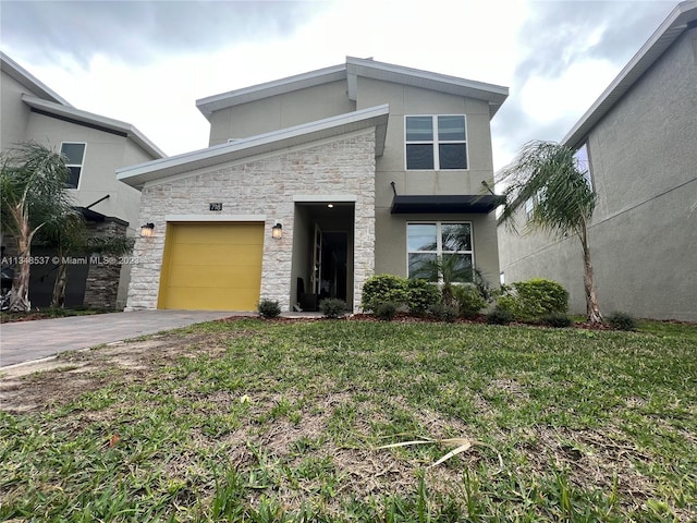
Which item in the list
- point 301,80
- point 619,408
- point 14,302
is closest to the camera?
point 619,408

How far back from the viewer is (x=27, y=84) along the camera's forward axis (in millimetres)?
10859

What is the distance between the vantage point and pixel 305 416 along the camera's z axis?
1749 millimetres

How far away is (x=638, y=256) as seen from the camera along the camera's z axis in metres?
8.38

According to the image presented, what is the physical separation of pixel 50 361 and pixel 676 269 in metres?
11.7

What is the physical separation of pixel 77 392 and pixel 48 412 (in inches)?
11.9

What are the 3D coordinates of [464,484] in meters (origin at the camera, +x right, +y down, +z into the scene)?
(0.46, 0.89, 1.20)

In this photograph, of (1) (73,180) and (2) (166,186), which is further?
(1) (73,180)

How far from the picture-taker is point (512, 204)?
24.4 feet

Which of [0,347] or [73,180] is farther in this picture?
[73,180]

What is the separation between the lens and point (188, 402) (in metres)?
1.92

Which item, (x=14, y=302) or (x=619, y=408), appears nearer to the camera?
(x=619, y=408)

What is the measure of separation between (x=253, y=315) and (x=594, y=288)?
762 centimetres

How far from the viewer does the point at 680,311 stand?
7156 mm

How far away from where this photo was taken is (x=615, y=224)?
9281 millimetres

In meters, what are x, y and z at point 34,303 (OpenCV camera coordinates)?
(-10.48, 1.40, 10.00)

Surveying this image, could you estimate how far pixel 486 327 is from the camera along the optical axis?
5.02m

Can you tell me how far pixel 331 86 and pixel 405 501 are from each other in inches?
473

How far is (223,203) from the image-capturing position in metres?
8.15

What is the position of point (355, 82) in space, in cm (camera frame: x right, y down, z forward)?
(23, -586, 981)

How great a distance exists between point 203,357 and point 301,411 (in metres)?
1.57

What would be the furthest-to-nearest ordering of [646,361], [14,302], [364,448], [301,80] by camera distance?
[301,80], [14,302], [646,361], [364,448]

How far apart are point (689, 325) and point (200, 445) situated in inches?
374
